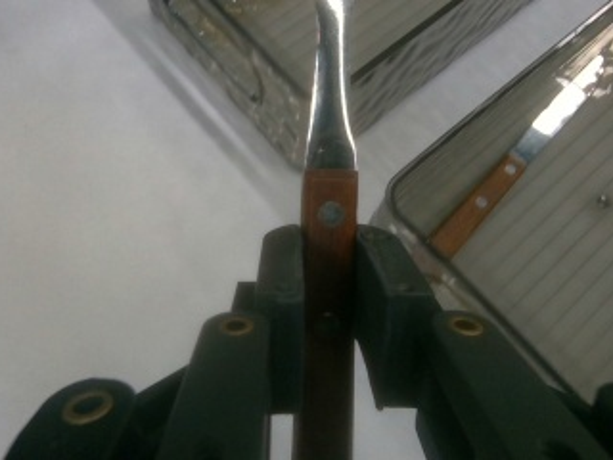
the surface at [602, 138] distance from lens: 0.25 metres.
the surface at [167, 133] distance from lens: 0.24 metres.
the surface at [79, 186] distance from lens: 0.22 metres.
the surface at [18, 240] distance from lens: 0.21 metres.
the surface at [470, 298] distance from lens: 0.15 metres.
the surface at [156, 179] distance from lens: 0.23 metres.
